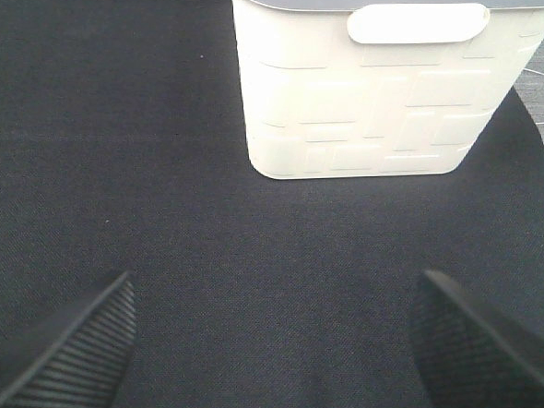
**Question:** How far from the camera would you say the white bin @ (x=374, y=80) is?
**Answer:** about 0.315 m

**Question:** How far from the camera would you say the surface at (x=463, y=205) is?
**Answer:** about 0.406 m

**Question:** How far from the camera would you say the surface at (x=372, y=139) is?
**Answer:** about 0.371 m

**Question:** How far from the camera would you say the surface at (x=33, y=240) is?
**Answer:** about 0.366 m

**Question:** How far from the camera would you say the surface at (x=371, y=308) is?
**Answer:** about 0.346 m

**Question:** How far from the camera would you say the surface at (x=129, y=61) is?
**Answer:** about 0.498 m

